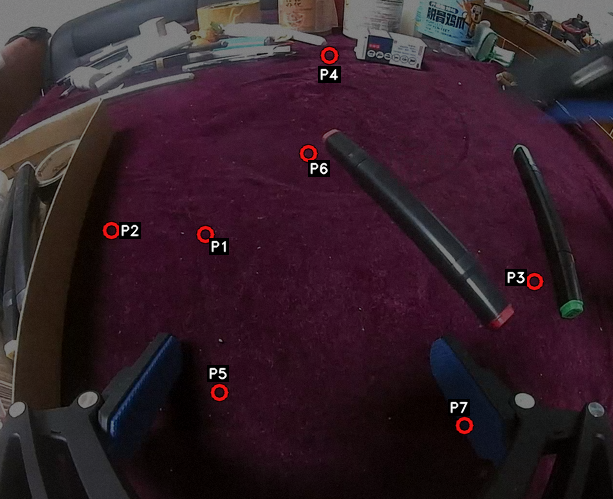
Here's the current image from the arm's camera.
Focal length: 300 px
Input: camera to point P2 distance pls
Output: 5.7in.
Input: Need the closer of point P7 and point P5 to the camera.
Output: Point P7.
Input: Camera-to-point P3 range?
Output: 5.1in.
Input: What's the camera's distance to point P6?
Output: 7.2in.
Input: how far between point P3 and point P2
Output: 9.5in.
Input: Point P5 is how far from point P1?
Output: 3.0in.
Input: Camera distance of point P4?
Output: 11.7in.
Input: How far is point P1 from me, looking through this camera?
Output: 5.7in.
